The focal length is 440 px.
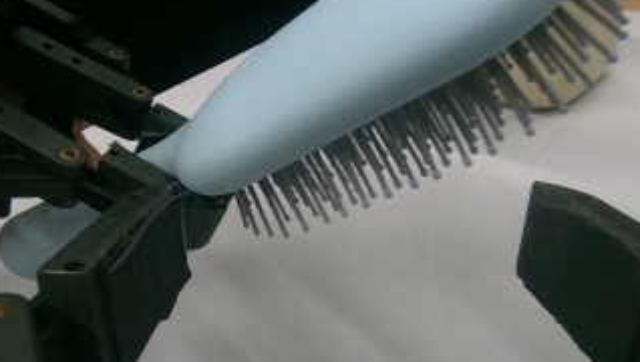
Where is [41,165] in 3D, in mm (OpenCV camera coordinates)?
(-77, -4, 121)

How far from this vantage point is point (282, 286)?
0.660 feet

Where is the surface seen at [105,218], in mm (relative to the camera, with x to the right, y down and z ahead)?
(-39, 7, 78)

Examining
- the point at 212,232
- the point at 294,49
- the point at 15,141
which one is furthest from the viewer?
the point at 212,232

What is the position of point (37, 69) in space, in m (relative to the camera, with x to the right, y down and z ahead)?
(-0.097, -0.038, 0.149)

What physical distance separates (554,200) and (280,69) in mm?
64

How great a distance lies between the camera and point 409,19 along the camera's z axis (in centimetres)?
8.8

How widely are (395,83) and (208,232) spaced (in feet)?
0.274

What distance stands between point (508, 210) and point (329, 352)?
10.7cm

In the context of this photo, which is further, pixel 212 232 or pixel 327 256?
pixel 327 256

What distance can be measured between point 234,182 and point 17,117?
67 mm

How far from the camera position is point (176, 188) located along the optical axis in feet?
0.378

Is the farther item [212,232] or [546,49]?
[212,232]

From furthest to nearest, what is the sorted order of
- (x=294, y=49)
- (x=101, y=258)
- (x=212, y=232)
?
(x=212, y=232), (x=294, y=49), (x=101, y=258)

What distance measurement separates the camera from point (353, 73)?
9.0cm

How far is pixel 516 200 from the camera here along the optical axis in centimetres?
21.0

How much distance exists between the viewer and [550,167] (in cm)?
22.3

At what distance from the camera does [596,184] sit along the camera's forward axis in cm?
20.6

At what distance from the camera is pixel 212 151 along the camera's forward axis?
0.351ft

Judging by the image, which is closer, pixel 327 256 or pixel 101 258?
pixel 101 258

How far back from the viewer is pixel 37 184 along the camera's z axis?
4.75 inches

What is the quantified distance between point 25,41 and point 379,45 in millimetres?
124

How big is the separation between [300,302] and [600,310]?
5.18 inches
